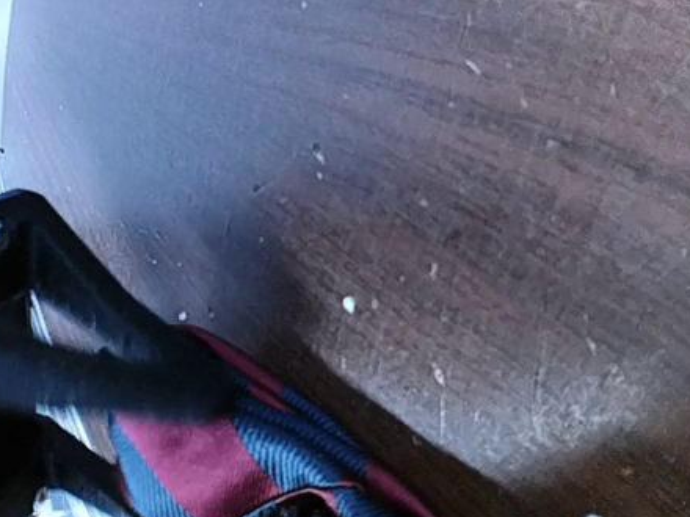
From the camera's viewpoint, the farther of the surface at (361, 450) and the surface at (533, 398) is the surface at (361, 450).
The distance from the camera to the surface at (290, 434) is 0.092 m.
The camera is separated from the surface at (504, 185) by 0.069 m.
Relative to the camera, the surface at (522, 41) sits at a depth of 0.063 m.
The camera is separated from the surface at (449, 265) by 0.077 m.
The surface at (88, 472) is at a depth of 0.129 m.
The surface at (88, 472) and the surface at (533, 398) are 0.122 m apart.
